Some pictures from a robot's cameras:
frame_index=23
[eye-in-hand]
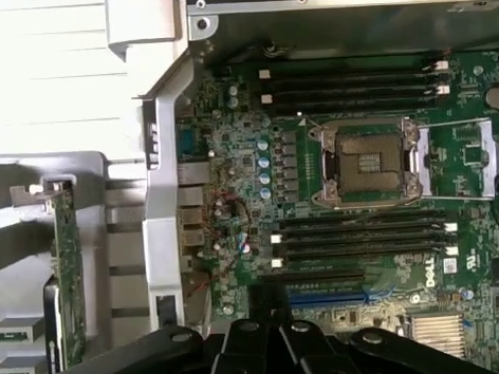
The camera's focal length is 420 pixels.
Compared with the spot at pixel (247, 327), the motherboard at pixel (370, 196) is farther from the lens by 25.6 centimeters.
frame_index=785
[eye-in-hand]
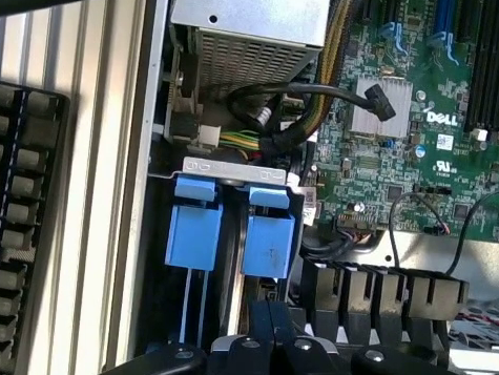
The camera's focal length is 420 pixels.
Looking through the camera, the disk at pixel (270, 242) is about 17.9 centimeters away.
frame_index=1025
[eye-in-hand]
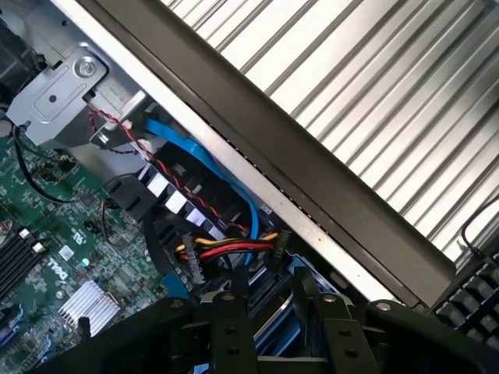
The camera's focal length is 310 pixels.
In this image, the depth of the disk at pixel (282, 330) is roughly 21.2 centimeters.
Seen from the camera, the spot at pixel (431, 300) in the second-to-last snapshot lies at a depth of 25.9 centimeters.
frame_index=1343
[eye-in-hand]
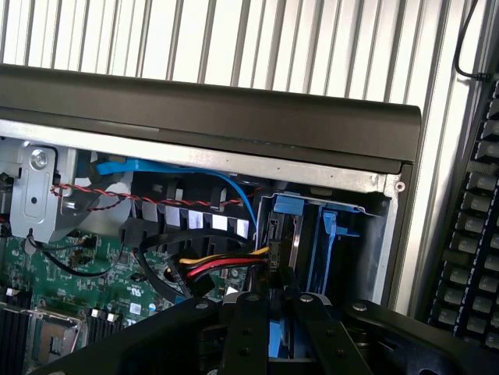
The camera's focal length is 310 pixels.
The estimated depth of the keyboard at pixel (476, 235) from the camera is 27.3 centimeters.
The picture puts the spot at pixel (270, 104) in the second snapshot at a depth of 31.8 centimeters.
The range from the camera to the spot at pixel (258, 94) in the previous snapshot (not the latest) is 17.8 centimeters.
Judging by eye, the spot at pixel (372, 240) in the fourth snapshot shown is 19.9 centimeters from the camera.
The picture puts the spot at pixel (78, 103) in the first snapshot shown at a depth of 36.8 centimeters.
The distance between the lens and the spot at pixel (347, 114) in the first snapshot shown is 36.1 centimeters.
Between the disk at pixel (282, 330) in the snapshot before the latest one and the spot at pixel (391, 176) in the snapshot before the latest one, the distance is 22.1 centimeters.
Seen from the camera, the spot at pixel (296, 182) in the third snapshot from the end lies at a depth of 26.3 centimeters.
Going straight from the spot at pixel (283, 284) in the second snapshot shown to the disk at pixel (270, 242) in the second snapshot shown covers 2.7 centimeters.
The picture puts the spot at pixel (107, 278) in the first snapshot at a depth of 37.9 centimeters.
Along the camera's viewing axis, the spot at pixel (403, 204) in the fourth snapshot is 15.3 centimeters out.
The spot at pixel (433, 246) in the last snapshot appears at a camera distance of 30.7 centimeters.
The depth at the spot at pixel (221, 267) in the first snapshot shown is 36.5 centimeters.
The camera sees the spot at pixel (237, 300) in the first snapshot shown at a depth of 36.8 centimeters.
